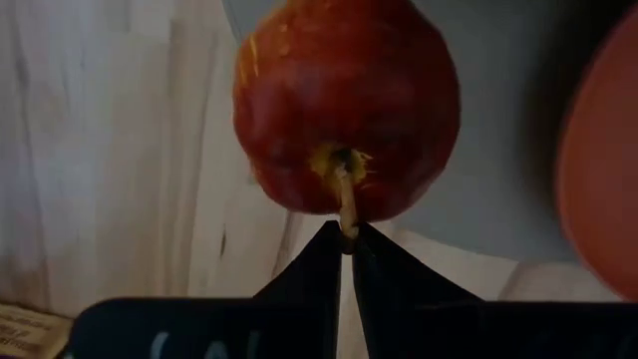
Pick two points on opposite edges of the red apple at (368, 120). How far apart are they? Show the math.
Actual size ≈ 6.6 cm
Edges: (233, 120), (460, 120)
Size in pixels = 460 − 233 = 227 px
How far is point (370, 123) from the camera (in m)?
0.084
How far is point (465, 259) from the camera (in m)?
0.211
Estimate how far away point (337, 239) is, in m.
0.090
